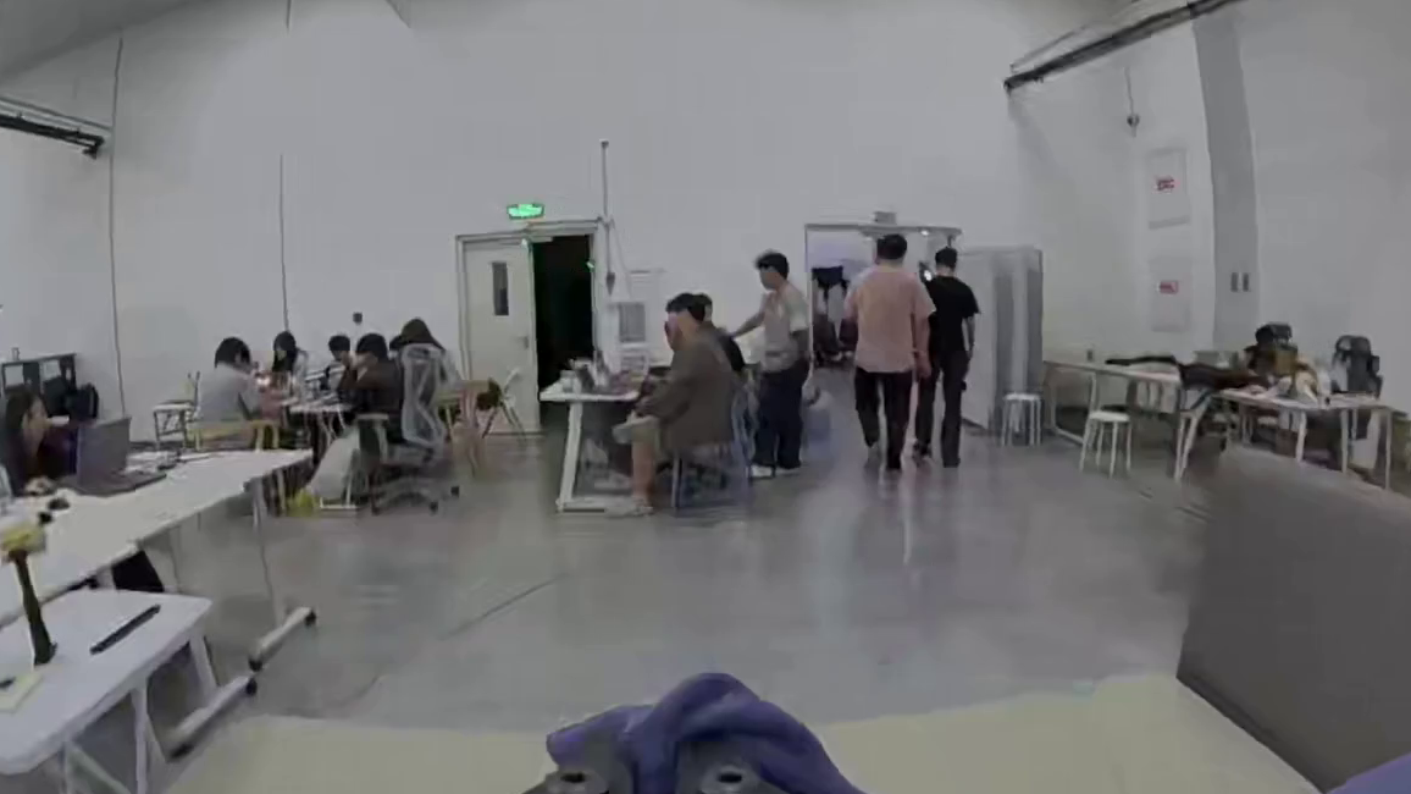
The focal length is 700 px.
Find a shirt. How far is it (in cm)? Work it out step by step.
Location: (891, 302)
Endpoints: (889, 263), (889, 373)
Size in the image = 373 − 263 = 110 px
Real size ≈ 78.3 cm
Depth = focal length × real size ÷ size in the image = 700 × 78.3 ÷ 110 = 498.3 cm
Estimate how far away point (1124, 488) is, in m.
4.344
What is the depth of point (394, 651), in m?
2.531
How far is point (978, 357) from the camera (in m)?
6.393
